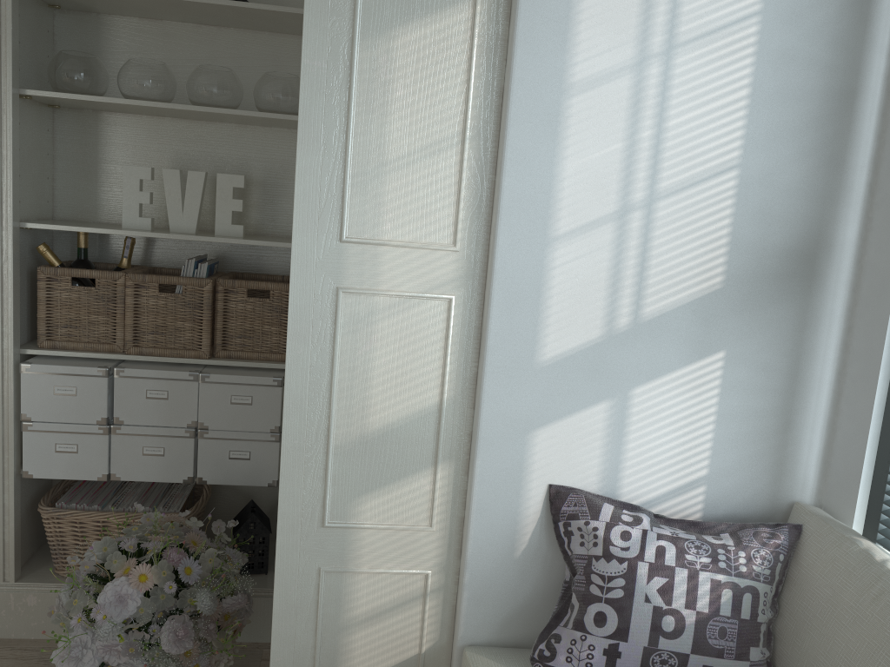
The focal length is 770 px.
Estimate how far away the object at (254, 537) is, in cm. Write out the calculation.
Opposite edges: (253, 500), (246, 573)
Physical size ≈ 26.4 cm
Size in pixels = √((253 - 246)² + (573 - 500)²) = 73 px
Distance = focal length · physical size / size in pixels = 770 · 26.4 / 73 = 278.5 cm
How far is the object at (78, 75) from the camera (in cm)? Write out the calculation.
Opposite edges: (48, 74), (108, 74)
Physical size ≈ 19.3 cm
Size in pixels = 108 - 48 = 60 px
Distance = focal length · physical size / size in pixels = 770 · 19.3 / 60 = 247.7 cm
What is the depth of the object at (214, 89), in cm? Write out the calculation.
Opposite edges: (186, 87), (242, 87)
Physical size ≈ 18.6 cm
Size in pixels = 242 - 186 = 56 px
Distance = focal length · physical size / size in pixels = 770 · 18.6 / 56 = 255.8 cm
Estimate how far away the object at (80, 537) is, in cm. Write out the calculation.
Opposite edges: (61, 508), (61, 575)
Physical size ≈ 23.8 cm
Size in pixels = 575 - 508 = 67 px
Distance = focal length · physical size / size in pixels = 770 · 23.8 / 67 = 273.5 cm
